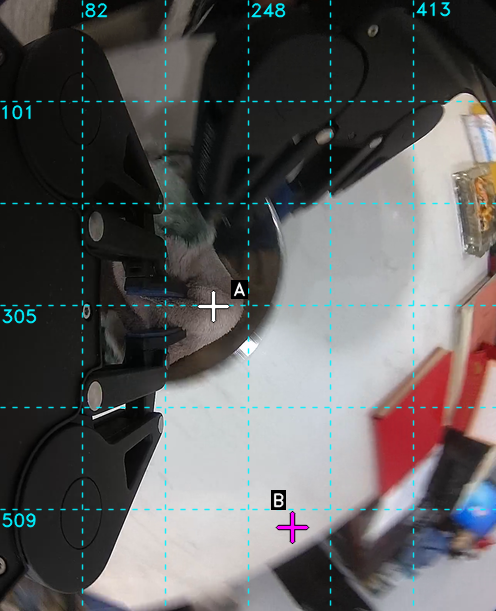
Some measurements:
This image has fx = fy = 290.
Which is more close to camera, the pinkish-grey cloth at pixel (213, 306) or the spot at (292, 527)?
The pinkish-grey cloth at pixel (213, 306).
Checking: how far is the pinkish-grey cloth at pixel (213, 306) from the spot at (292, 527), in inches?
16.2 inches.
